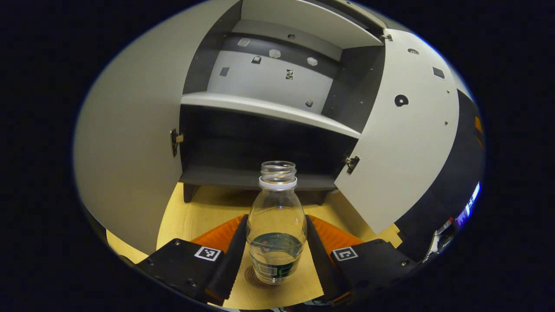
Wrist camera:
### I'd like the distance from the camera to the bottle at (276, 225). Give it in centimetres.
Maybe 10.8 centimetres.

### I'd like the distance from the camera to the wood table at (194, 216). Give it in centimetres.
Maybe 28.9 centimetres.

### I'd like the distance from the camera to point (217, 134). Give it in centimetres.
Maybe 47.6 centimetres.

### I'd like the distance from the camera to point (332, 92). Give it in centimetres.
Maybe 48.1 centimetres.

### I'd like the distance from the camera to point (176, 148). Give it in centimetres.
Maybe 21.4 centimetres.

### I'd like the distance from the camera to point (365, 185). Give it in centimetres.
Maybe 28.6 centimetres.

